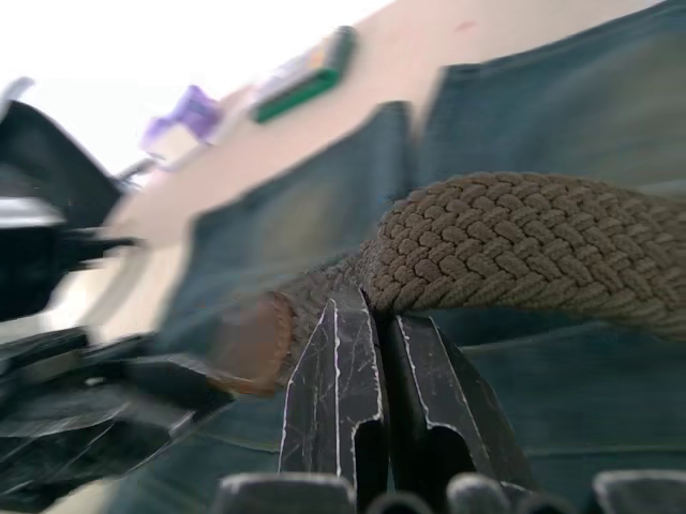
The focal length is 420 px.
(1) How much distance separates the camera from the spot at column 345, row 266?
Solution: Maybe 11.9 cm.
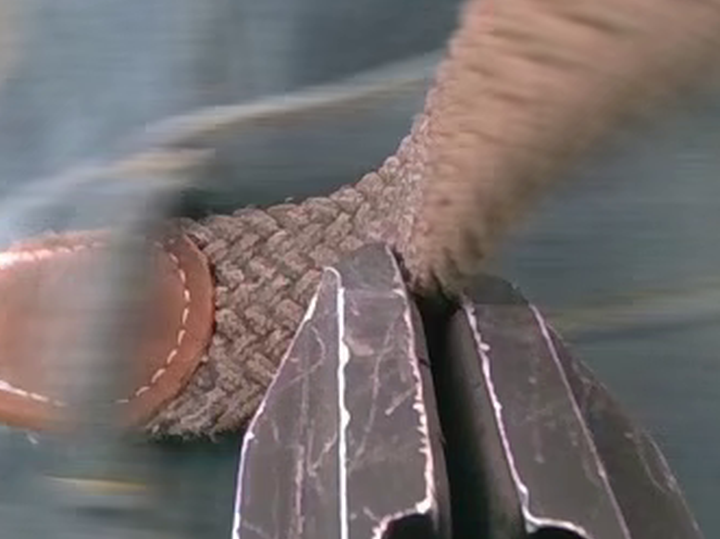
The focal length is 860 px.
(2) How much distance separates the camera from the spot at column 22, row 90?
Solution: Maybe 19.7 cm.
